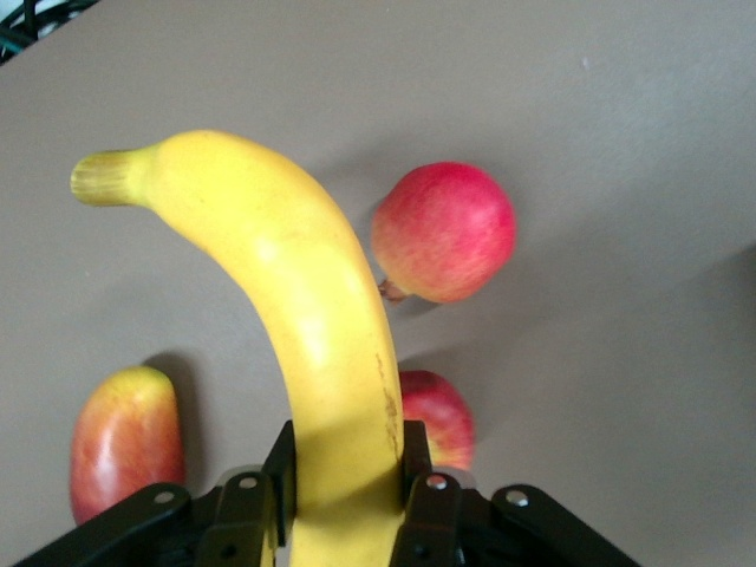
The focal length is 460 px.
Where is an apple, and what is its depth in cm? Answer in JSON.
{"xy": [431, 401], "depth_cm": 24.2}
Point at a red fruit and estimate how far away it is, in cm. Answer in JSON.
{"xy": [444, 227], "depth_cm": 22.0}
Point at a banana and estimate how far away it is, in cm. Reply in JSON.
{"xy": [229, 194], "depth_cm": 12.2}
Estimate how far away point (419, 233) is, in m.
0.222
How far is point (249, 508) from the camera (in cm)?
10.3
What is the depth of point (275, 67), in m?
0.291
